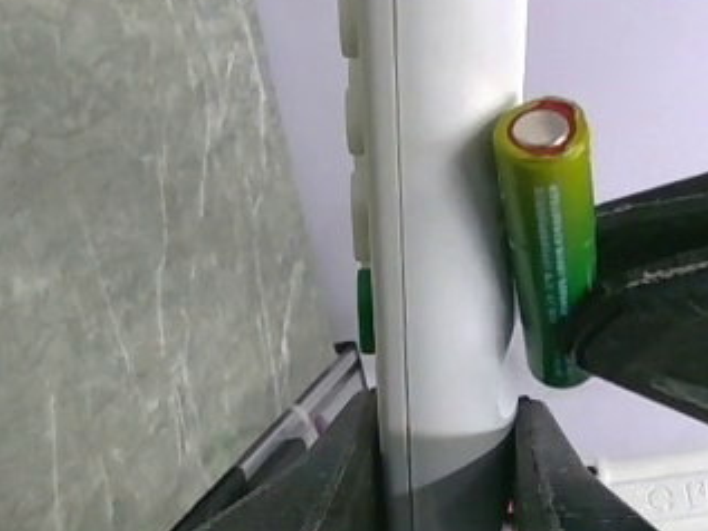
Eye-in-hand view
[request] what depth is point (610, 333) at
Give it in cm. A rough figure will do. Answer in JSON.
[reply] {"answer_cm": 10}
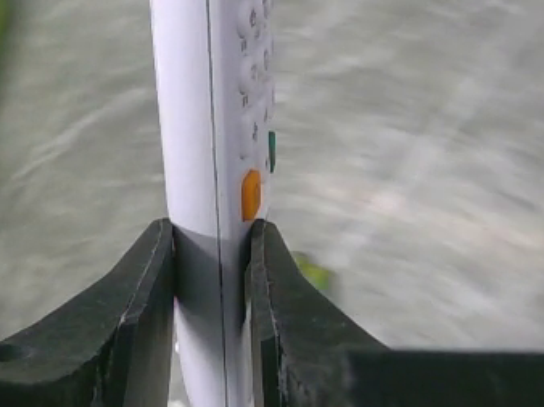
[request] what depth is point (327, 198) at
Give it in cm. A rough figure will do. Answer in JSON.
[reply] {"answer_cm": 34}
